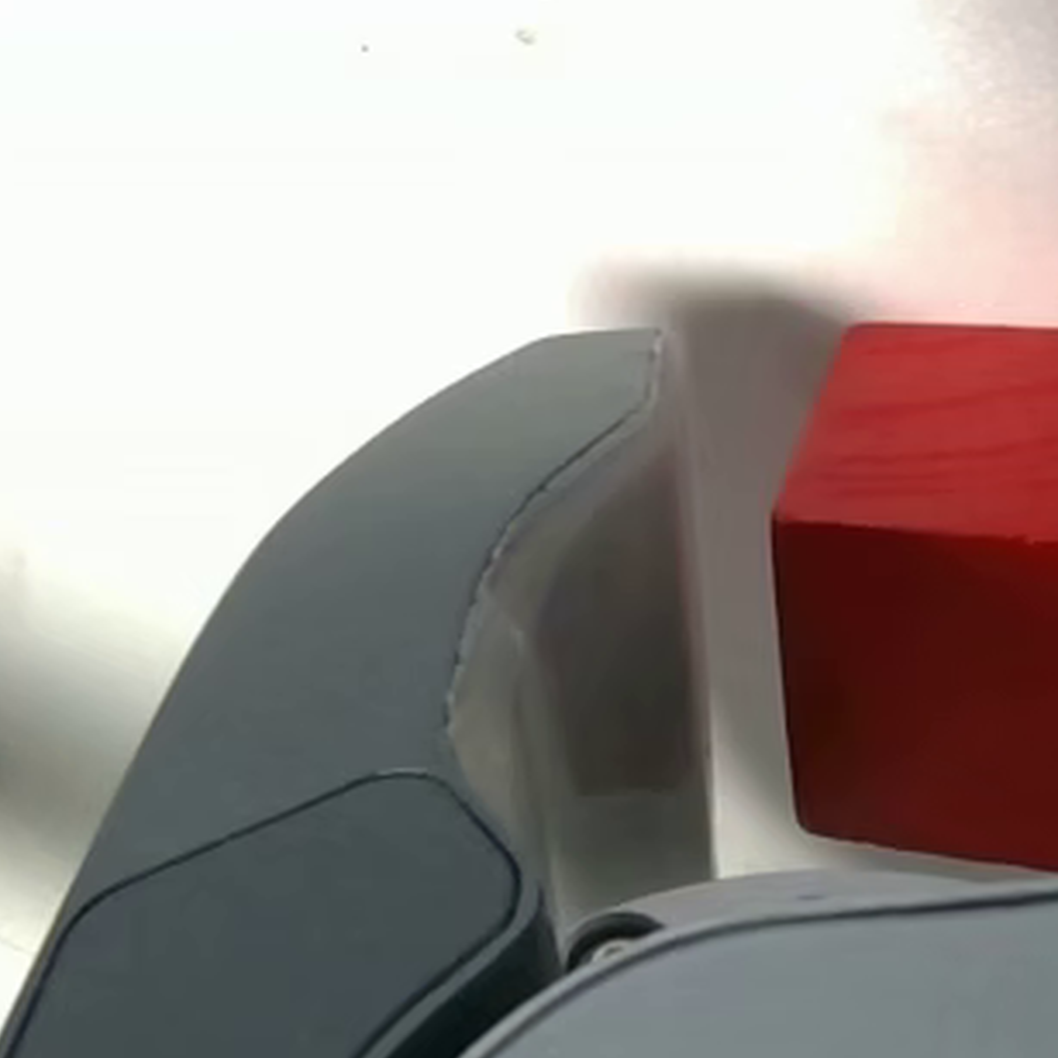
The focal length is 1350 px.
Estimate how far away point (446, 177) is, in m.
0.158
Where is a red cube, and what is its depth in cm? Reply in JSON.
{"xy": [1008, 515], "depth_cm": 11.5}
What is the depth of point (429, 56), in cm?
15.0
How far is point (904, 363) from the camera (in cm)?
14.0
